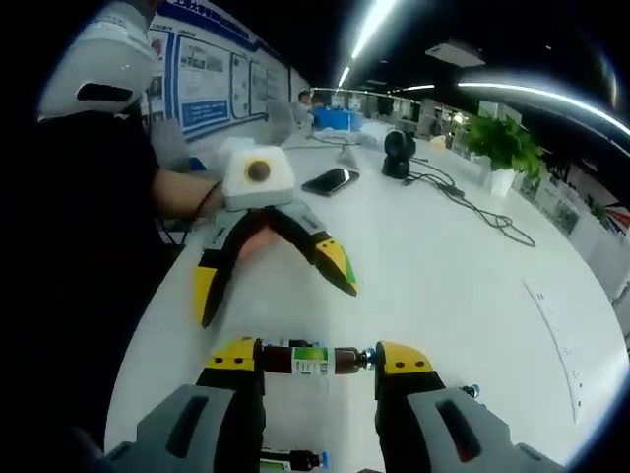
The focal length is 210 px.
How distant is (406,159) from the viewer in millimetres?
527

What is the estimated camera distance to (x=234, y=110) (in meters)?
2.31

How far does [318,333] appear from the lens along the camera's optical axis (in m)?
0.19

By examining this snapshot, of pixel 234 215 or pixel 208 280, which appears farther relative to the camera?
pixel 234 215

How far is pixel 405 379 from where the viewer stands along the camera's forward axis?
0.07 metres

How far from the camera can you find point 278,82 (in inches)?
144.74

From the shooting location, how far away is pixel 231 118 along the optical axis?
2.28m

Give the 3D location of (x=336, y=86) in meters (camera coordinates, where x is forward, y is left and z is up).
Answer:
(4.822, -0.278, 4.563)

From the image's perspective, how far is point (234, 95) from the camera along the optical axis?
2.16 meters

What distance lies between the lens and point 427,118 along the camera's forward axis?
4.55 meters

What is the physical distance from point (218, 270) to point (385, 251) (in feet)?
0.73

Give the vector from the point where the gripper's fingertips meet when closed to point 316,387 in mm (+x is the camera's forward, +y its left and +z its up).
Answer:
(17, 20, -67)

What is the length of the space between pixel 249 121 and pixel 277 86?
1.74m

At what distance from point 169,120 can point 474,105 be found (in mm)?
6134

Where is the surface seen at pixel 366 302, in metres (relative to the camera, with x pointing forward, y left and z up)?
(0.223, -0.045, -0.066)

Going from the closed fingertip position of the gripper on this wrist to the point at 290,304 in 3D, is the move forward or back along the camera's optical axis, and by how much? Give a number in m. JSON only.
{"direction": "forward", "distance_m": 0.087}

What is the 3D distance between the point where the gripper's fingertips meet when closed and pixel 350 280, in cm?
6.1

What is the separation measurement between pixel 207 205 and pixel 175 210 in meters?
0.07

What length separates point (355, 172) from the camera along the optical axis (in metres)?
0.54

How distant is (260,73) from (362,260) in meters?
4.17

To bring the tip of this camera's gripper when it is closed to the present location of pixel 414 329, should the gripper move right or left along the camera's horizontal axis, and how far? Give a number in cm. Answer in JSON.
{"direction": "right", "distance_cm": 8.2}

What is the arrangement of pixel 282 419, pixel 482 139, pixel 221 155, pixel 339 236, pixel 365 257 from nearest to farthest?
pixel 282 419 → pixel 221 155 → pixel 365 257 → pixel 339 236 → pixel 482 139

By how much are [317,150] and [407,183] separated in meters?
0.41

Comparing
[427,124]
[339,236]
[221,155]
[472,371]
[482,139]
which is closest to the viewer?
[472,371]

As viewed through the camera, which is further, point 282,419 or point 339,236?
point 339,236

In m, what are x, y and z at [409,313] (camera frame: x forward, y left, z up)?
(0.211, -0.093, -0.080)

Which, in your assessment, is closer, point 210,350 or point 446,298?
point 210,350
